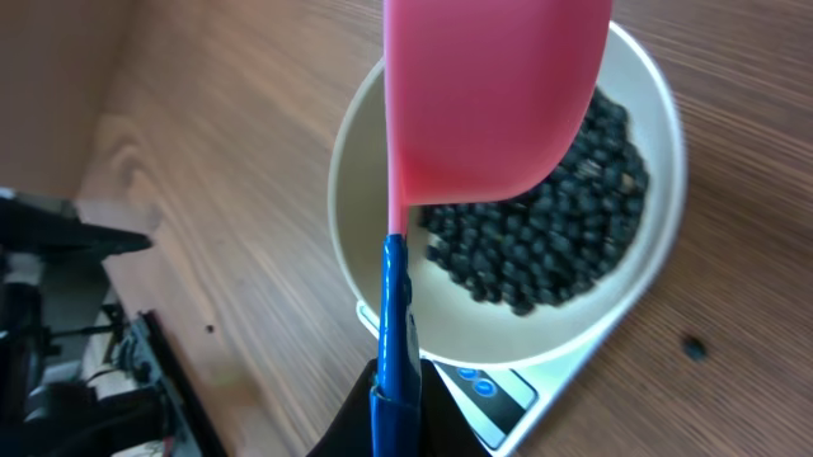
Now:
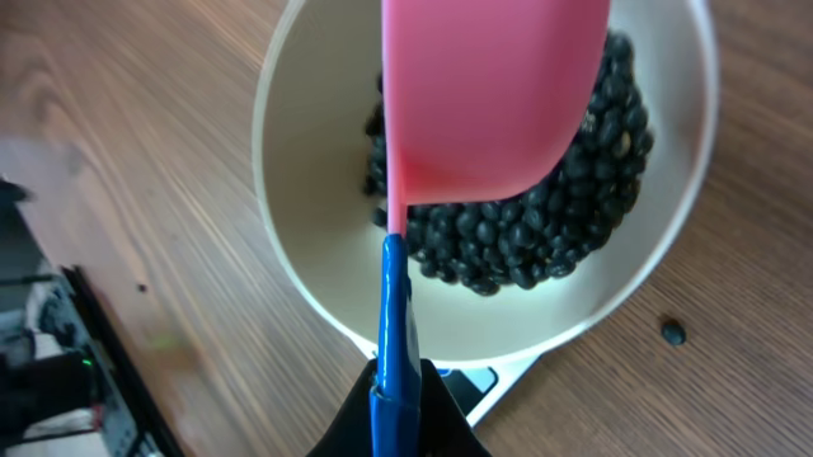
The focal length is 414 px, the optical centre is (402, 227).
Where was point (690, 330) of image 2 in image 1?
[710, 347]
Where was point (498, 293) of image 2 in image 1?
[534, 313]
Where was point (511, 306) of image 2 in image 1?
[543, 322]
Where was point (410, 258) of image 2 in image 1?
[460, 286]
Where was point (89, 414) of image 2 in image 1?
[161, 446]
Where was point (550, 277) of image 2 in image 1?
[575, 294]
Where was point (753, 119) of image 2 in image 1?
[744, 161]
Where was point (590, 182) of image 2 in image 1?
[601, 214]
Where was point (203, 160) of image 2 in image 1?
[269, 213]
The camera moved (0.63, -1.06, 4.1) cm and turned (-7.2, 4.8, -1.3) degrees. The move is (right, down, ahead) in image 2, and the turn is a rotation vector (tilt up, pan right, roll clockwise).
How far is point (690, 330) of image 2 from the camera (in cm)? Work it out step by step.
In image 1: (710, 347)
Lens distortion: small
Without the rotation = (710, 347) rotated by (7.2, -4.8, 1.3) degrees = (650, 293)
Shift in x = 650 − 690 = -40 px
Pixels from centre = 650 − 402 = 248 px
Depth = (focal length × move right − pixels from centre × move ahead) ÷ shift = (414 × 0.63 − 248 × 4.1) ÷ (-40) = (260.82 − 1016.8) ÷ (-40) = -755.98 ÷ (-40) = 18.9 cm
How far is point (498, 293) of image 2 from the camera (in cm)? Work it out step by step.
In image 1: (534, 313)
Lens distortion: small
Without the rotation = (534, 313) rotated by (7.2, -4.8, 1.3) degrees = (493, 261)
Shift in y = 261 − 293 = -32 px
Pixels from centre = 261 − 227 = 34 px
Depth = (focal length × move down − pixels from centre × move ahead) ÷ shift = (414 × (-1.06) − 34 × 4.1) ÷ (-32) = (-438.84 − 139.4) ÷ (-32) = -578.24 ÷ (-32) = 18.1 cm
